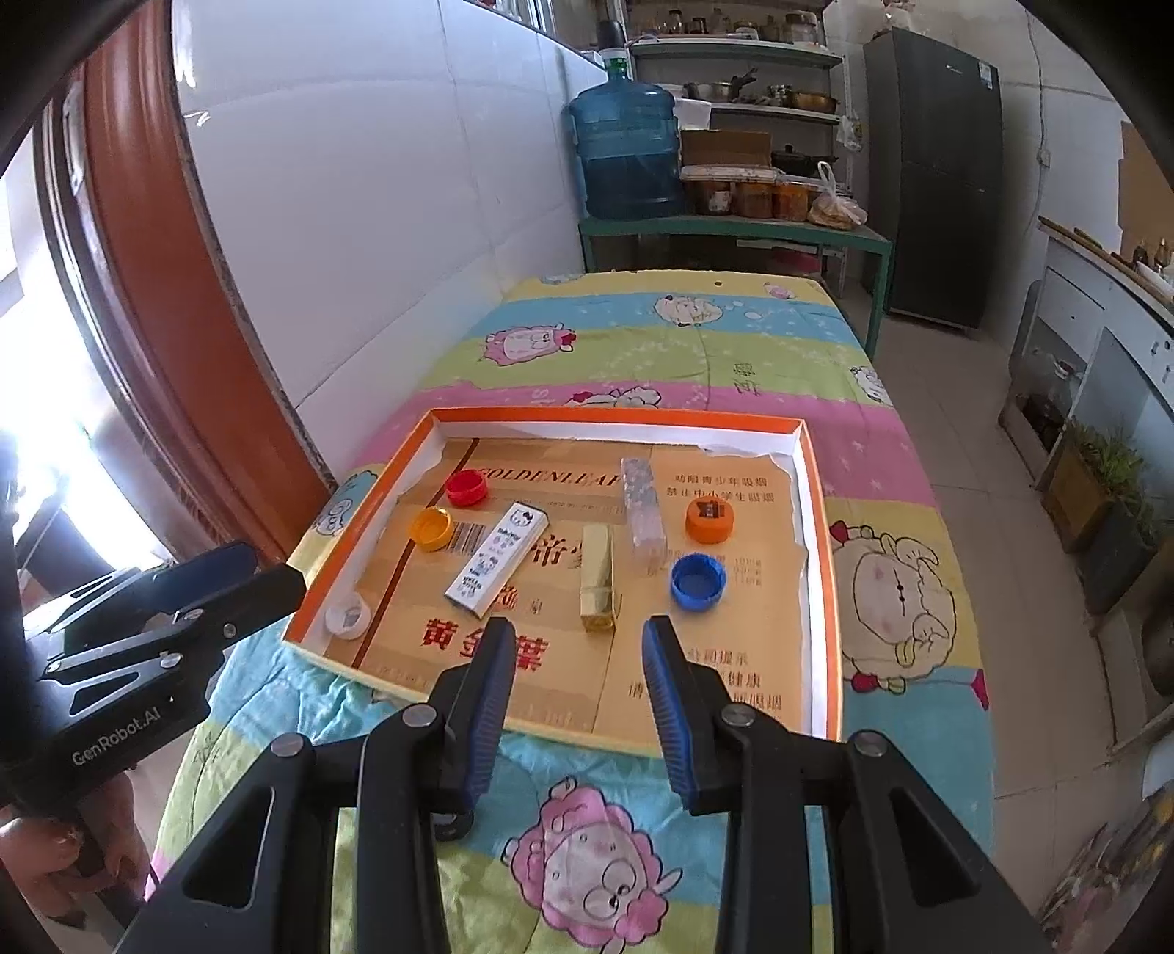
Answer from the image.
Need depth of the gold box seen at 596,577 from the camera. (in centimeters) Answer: 23.9 cm
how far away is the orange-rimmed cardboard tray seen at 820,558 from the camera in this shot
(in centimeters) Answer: 22.4 cm
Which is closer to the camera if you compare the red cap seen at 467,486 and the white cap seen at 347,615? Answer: the white cap
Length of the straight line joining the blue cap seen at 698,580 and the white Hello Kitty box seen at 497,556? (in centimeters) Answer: 11.8 cm
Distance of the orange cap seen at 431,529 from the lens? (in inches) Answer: 11.5 in
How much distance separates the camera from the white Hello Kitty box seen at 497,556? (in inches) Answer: 10.4 in
